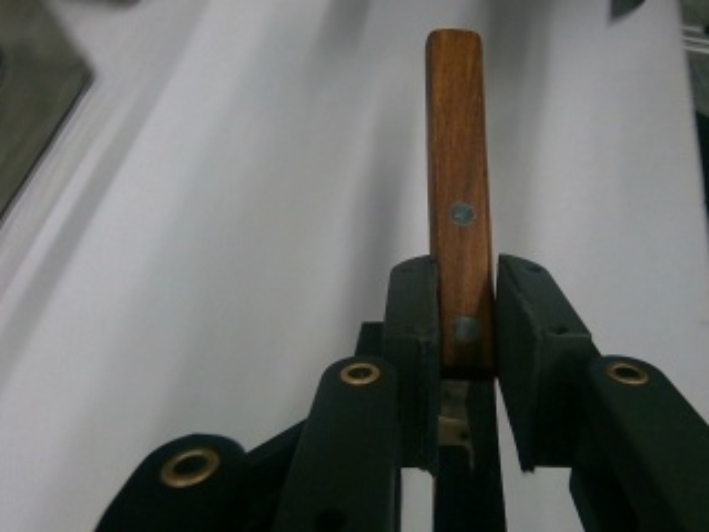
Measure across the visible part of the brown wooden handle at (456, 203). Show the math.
Physical size ≈ 1.2 cm
Edge pixels: (431, 205), (488, 202)
Size in pixels = sqrt((488 - 431)^2 + (205 - 202)^2) = 57 px
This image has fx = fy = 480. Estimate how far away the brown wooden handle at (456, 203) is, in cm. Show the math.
Depth = focal length * physical size / size in pixels = 480 * 1.2 / 57 = 10.1 cm
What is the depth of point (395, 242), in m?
0.177
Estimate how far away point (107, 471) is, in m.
0.141
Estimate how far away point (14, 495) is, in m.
0.137
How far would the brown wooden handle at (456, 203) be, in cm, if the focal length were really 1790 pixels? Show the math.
Depth = focal length * physical size / size in pixels = 1790 * 1.2 / 57 = 37.7 cm
